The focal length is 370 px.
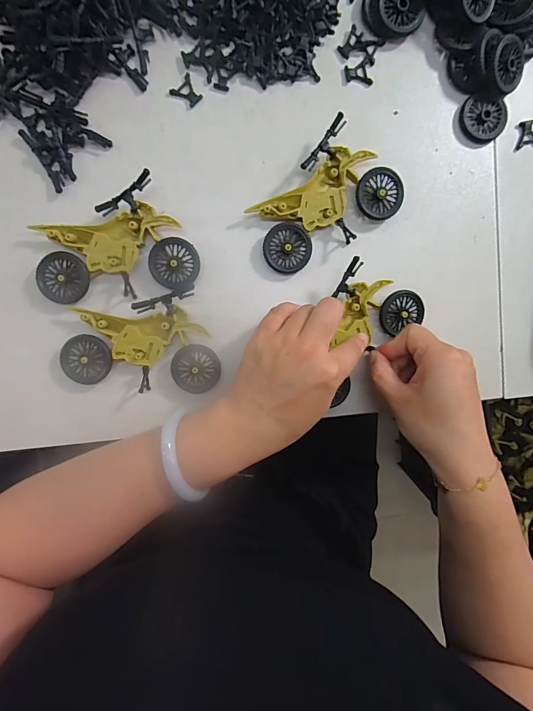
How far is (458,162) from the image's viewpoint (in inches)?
12.01

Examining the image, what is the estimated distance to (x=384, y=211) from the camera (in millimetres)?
296

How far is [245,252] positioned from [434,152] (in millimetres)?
174

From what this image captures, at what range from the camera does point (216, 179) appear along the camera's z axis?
0.29 meters

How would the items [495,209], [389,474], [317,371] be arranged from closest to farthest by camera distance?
[317,371] → [495,209] → [389,474]

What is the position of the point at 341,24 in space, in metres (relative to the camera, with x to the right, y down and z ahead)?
(0.057, -0.252, 0.286)

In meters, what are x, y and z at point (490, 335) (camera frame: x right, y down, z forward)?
(0.195, -0.017, 0.325)

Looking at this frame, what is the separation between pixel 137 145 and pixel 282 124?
0.371 ft

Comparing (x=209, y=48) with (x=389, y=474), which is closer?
(x=209, y=48)

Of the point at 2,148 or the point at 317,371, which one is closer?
the point at 317,371

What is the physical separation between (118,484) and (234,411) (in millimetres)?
90

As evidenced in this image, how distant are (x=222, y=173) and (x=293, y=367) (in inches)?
6.58

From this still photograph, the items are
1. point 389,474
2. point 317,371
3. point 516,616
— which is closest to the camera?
point 317,371

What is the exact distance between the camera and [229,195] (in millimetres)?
296

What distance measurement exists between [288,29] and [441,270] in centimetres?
21.8

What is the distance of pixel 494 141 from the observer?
0.30 meters

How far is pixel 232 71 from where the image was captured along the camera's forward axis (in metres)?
0.28

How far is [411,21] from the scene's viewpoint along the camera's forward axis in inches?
11.10

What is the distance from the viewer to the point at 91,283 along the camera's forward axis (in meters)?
0.29

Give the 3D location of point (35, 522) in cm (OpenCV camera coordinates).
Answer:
(-15.1, 10.9, 24.5)

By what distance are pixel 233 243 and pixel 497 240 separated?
0.726ft

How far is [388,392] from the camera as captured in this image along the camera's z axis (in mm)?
275
